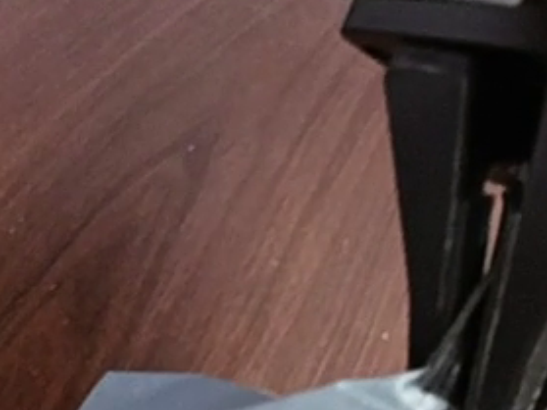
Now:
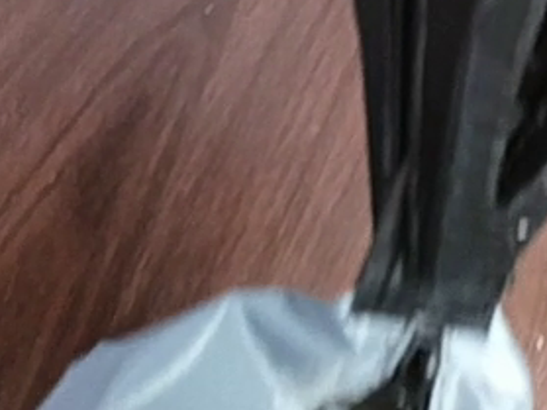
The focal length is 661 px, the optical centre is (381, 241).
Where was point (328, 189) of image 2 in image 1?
[283, 317]
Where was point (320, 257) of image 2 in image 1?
[273, 375]
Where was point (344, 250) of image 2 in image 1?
[293, 370]
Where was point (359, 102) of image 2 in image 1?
[313, 242]
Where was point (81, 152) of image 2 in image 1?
[78, 266]
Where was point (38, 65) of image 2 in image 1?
[44, 183]
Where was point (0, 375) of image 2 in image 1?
out of view
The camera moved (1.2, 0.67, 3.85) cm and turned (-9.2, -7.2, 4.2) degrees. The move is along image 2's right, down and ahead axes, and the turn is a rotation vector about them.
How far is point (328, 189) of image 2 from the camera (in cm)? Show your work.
Same point in image 1: (283, 317)
Lens distortion: small
Corrected for the turn = (283, 317) rotated by (9.2, 7.2, -4.2) degrees = (369, 214)
Parallax in x = 369 − 328 = 41 px
Pixels from centre = 369 − 381 = -12 px
Depth = (focal length × move right − pixels from centre × move ahead) ÷ parallax = (661 × 1.2 − (-12) × 3.85) ÷ 41 = (793.2 − (-46.2)) ÷ 41 = 839.4 ÷ 41 = 20.5 cm
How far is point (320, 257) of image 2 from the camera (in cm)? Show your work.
Same point in image 1: (273, 375)
Lens distortion: small
Corrected for the turn = (273, 375) rotated by (9.2, 7.2, -4.2) degrees = (364, 270)
Parallax in x = 364 − 320 = 44 px
Pixels from centre = 364 − 381 = -17 px
Depth = (focal length × move right − pixels from centre × move ahead) ÷ parallax = (661 × 1.2 − (-17) × 3.85) ÷ 44 = (793.2 − (-65.45)) ÷ 44 = 858.65 ÷ 44 = 19.5 cm
